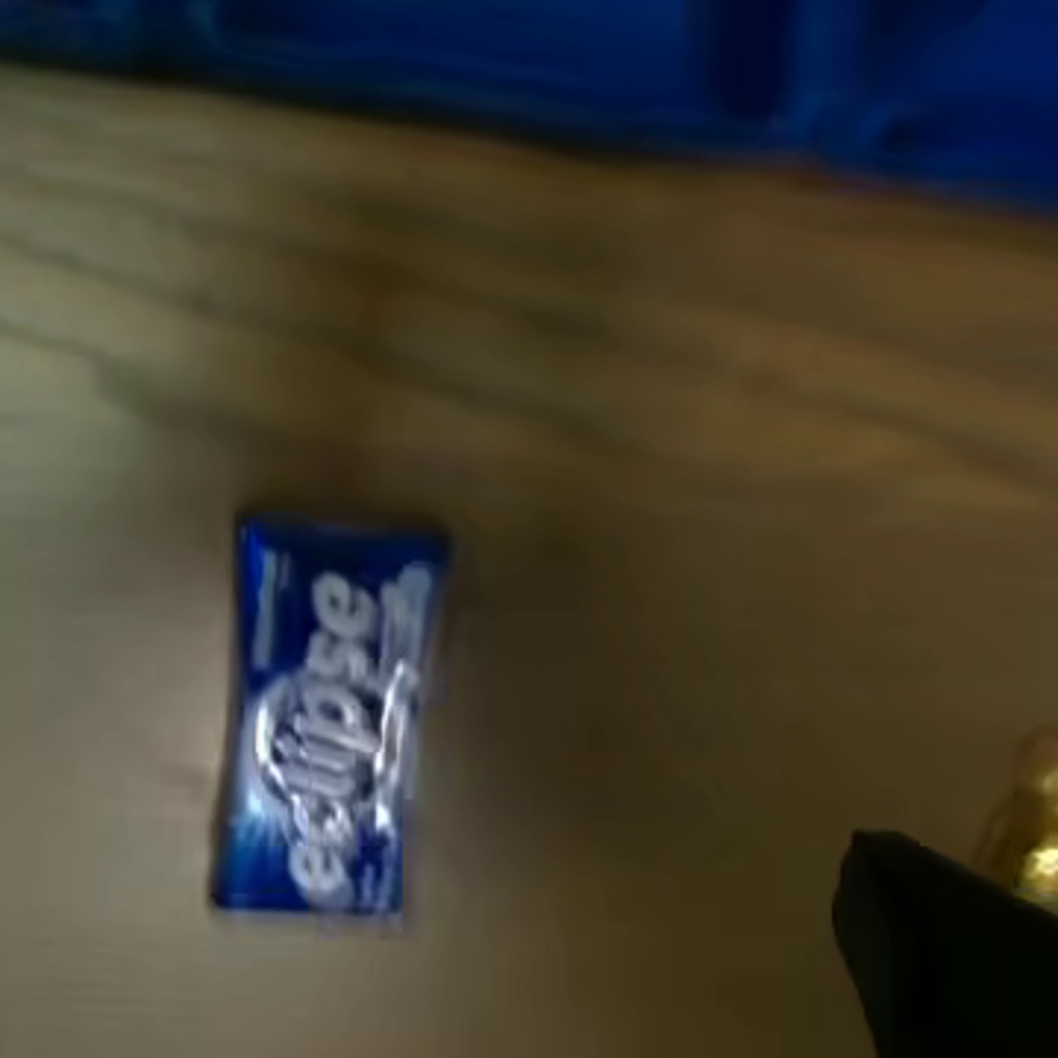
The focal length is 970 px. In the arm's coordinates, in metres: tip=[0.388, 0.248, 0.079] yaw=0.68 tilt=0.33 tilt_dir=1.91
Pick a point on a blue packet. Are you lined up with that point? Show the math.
Blue packet: at (330, 721)
Spot straight below the gripper: (358, 640)
Offset right in the image ≈ -0.004 m
Offset up in the image ≈ -0.015 m
Image right, in the arm's axes = (cos(yaw), sin(yaw)) = (cos(0.68), sin(0.68)) = (0.778, 0.629)
Image up, in the arm's axes = (-sin(yaw), cos(yaw)) = (-0.629, 0.778)
Move = offset right × image right + offset up × image up = -0.004 × (0.778, 0.629) + (-0.015) × (-0.629, 0.778) = (0.006, -0.014) m
New position = tip + move = (0.388, 0.248) + (0.006, -0.014) = (0.394, 0.234) m
Length of the move = √(0.006² + (-0.014)²) = 0.015 m
Lined up (within 0.02 m)? 0.015 < 0.02, so yes
